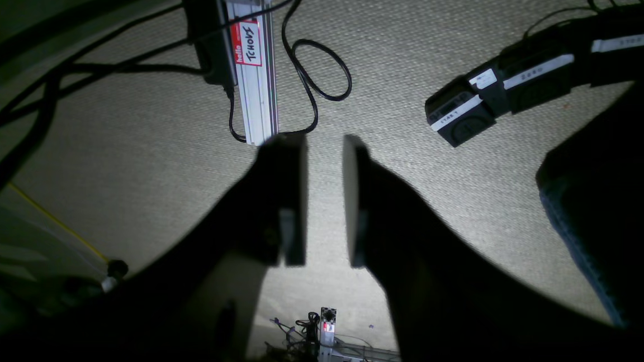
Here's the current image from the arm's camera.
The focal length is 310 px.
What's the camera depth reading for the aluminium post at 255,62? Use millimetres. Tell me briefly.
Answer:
Roughly 563 millimetres.
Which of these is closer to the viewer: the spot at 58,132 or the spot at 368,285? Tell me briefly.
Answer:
The spot at 58,132 is nearer.
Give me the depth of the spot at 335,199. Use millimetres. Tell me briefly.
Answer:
861 millimetres from the camera.
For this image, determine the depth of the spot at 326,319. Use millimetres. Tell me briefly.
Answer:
1395 millimetres from the camera.
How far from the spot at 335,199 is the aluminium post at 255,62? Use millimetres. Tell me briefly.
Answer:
It's about 432 millimetres.
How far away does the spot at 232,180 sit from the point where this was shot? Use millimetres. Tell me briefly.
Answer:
It's about 873 millimetres away.
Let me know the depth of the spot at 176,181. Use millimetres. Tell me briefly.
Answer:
That's 918 millimetres.
